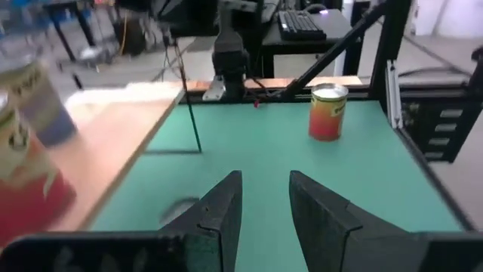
longest extent of the can near (329,94) = 11.4 centimetres
the can near (329,94) - width = 6.0 centimetres
